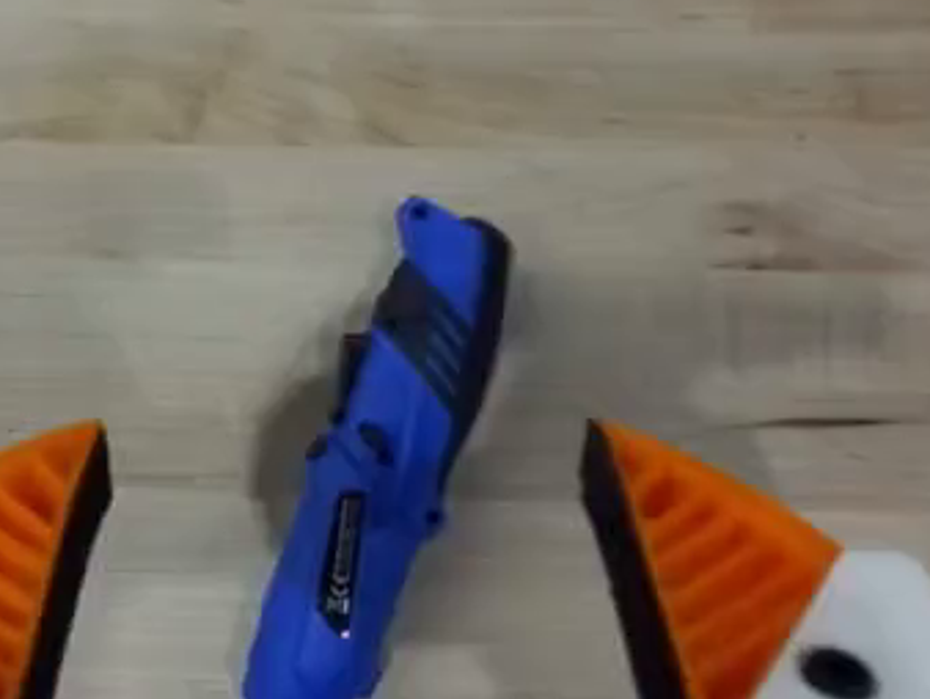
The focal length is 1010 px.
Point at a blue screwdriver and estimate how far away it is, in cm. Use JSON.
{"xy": [383, 491], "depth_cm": 35.7}
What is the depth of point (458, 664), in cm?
39.6
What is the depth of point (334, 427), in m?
0.367
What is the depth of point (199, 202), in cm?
39.9
